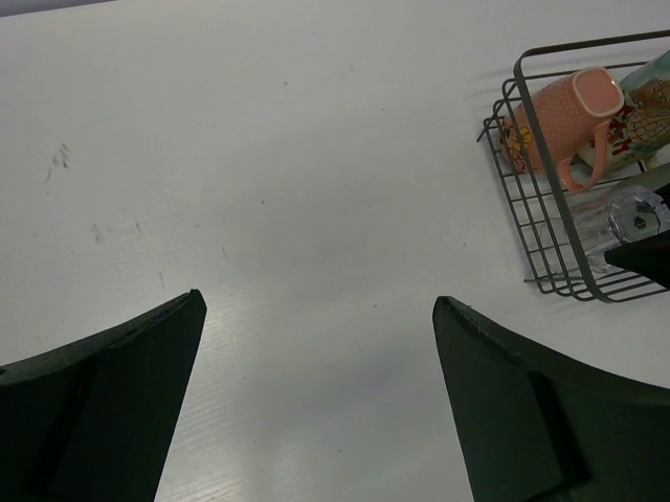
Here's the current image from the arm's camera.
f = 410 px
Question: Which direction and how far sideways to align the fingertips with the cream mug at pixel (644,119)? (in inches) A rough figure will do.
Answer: right by 12 in

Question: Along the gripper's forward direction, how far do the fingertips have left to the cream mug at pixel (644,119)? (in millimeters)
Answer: approx. 281 mm

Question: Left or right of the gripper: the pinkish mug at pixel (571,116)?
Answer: right

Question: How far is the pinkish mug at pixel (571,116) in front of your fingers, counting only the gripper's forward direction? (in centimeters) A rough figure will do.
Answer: approx. 26 cm

